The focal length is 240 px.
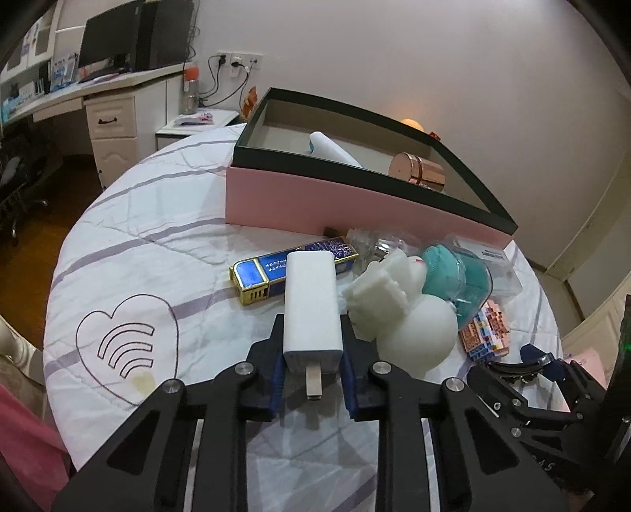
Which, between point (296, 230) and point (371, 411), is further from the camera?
point (296, 230)

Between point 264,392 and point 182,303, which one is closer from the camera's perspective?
point 264,392

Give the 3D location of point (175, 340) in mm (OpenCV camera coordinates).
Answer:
(-65, 39, 101)

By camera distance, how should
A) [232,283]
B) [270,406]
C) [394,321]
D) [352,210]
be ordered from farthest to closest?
[352,210]
[232,283]
[394,321]
[270,406]

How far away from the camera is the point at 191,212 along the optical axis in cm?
15.9

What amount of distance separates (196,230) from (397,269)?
0.127 metres

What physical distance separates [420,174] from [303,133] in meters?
0.173

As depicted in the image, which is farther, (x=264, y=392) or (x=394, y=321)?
(x=394, y=321)

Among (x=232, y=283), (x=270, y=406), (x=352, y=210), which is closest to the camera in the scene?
(x=270, y=406)

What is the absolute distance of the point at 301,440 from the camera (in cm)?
8.6

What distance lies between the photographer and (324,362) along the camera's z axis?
0.093 metres

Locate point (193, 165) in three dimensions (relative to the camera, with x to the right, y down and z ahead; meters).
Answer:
(-0.110, -0.089, 0.200)

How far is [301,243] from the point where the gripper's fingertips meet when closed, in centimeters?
5.9

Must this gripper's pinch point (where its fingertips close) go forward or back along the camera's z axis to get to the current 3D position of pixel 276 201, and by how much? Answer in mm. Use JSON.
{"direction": "forward", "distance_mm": 24}

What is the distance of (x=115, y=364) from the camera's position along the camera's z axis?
0.081 m

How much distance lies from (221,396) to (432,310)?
0.325ft

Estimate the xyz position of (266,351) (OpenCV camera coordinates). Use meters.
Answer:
(-0.017, 0.036, 0.090)

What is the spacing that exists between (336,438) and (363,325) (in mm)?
57

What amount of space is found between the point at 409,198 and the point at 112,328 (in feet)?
0.663

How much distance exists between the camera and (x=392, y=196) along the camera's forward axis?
0.156 meters

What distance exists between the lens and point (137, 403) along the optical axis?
0.244ft

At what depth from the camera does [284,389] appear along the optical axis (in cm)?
10.1

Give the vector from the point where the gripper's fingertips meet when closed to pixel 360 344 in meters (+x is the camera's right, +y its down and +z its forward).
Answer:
(0.021, 0.000, -0.037)

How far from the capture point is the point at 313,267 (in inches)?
4.35

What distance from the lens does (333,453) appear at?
0.276 feet

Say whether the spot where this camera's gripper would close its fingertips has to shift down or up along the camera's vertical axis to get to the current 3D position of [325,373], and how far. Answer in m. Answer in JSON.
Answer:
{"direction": "down", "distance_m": 0.022}

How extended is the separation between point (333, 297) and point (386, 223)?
0.316 ft
